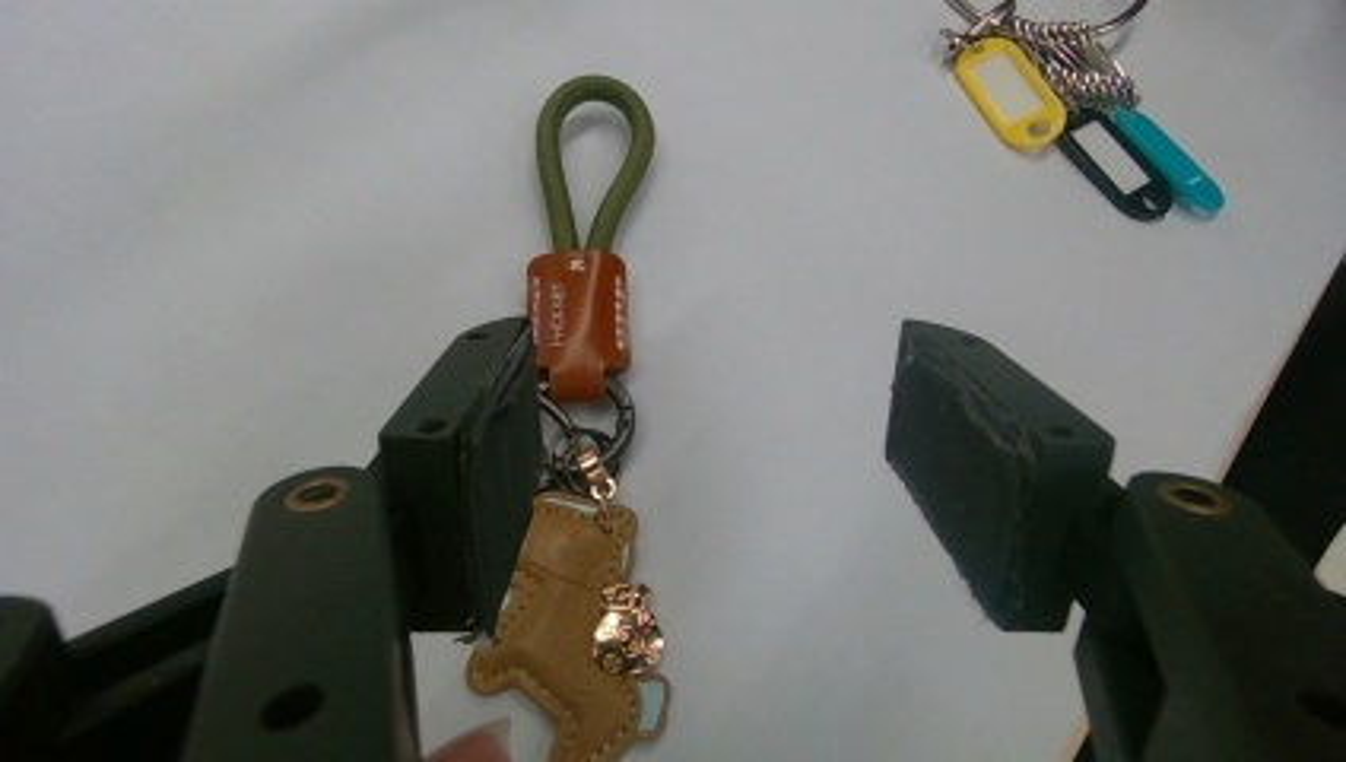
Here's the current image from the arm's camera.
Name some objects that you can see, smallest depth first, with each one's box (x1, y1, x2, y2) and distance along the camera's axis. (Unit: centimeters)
brown leather keychain: [467, 76, 670, 762], 14.5 cm
key tag ring: [949, 0, 1225, 222], 23.6 cm

